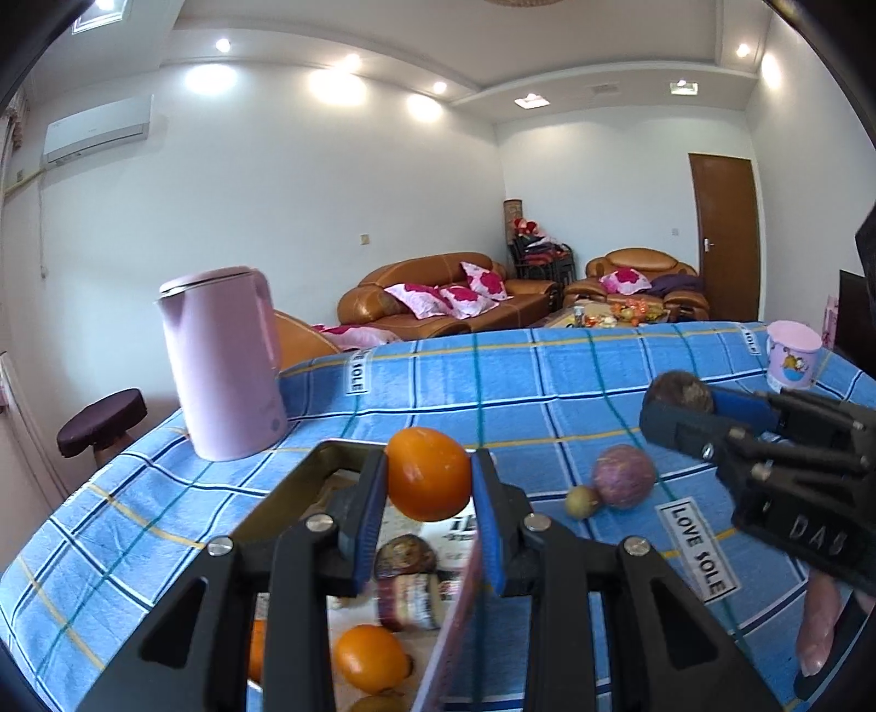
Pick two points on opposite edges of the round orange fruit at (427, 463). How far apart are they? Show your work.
Physical span ≈ 3.5 cm
Opposite edges: (426, 427), (431, 521)
Span in pixels = √((431 − 426)² + (521 − 427)²) = 94 px
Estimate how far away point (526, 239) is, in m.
3.679
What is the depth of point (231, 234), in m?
1.803
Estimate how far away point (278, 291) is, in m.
2.153
